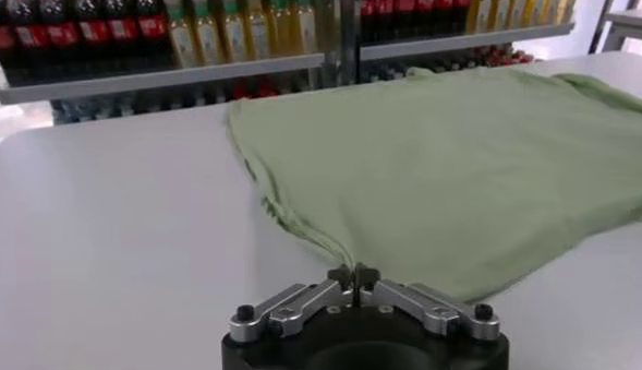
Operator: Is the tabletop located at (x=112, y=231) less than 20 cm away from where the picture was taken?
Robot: No
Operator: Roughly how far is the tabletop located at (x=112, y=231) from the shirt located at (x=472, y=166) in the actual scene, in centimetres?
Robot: 35.8 cm
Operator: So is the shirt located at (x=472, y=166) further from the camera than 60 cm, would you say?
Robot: No
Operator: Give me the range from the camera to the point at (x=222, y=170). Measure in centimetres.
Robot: 41.4 cm
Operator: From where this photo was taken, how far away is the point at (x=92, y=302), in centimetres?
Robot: 26.2 cm
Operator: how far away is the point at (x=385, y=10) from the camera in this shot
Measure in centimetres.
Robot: 112.1 cm
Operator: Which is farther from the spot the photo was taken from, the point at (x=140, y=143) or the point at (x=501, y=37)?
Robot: The point at (x=501, y=37)
